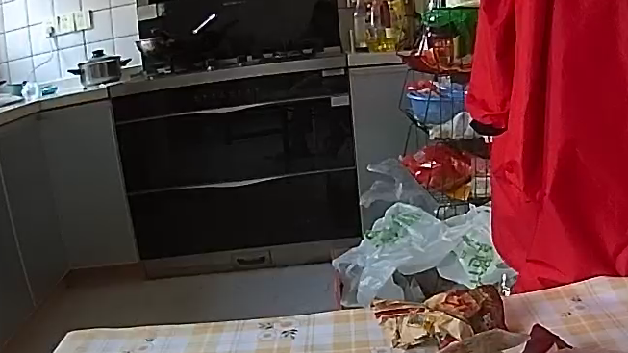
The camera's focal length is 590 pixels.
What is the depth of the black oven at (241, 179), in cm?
227.9
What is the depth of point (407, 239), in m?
1.528
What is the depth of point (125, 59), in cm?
247.0
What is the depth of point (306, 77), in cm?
208.5
